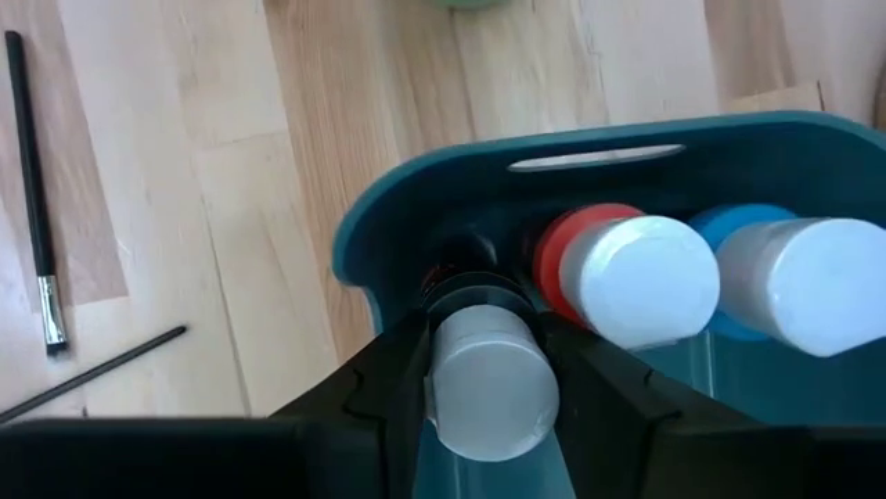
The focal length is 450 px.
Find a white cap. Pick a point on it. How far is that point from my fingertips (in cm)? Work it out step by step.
Where the fingertips would meet: pixel (489, 327), depth ≈ 10.9 cm
White cap: pixel (638, 265), depth ≈ 8.2 cm
Ahead = object depth − fingertip depth = 8.2 − 10.9 = -2.7 cm
Right of the fingertips ≈ 2.5 cm
Down from the fingertips ≈ -1.6 cm
Distance = √(ahead² + right² + down²) = √((-2.7)² + 2.5² + (-1.6)²) = 4.0 cm
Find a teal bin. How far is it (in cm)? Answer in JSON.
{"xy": [798, 161], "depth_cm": 11.3}
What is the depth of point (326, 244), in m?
0.192
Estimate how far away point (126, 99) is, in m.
0.191
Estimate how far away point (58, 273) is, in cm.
19.8
